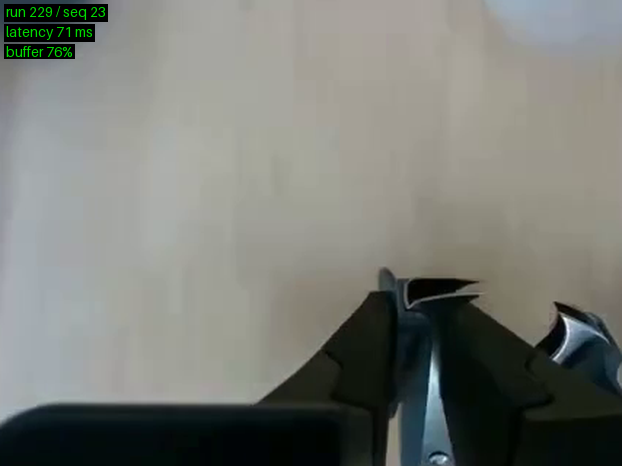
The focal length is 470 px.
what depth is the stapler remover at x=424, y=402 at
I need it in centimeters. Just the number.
9.7

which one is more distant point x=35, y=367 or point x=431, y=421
point x=35, y=367

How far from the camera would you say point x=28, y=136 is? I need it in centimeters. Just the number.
17.3

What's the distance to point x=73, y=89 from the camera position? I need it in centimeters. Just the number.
16.9

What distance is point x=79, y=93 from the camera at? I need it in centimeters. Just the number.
16.8

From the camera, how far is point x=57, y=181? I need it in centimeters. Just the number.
17.0

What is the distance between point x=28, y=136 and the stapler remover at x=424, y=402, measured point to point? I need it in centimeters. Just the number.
15.8

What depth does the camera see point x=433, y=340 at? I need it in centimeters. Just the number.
9.7

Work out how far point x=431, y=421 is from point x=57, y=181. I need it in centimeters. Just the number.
14.4

